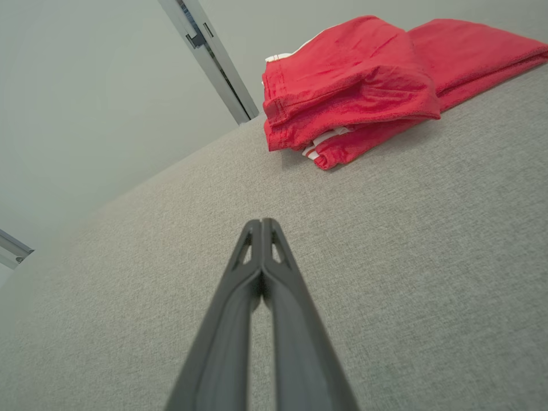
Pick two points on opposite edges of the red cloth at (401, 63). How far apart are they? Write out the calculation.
Actual size ≈ 24.2 cm
Endpoints: (265, 131), (482, 24)
Apparent size = √((482 - 265)² + (131 - 24)²) = 242 px
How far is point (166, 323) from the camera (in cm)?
24.7
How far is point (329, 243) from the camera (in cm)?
21.7
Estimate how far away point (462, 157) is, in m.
0.21
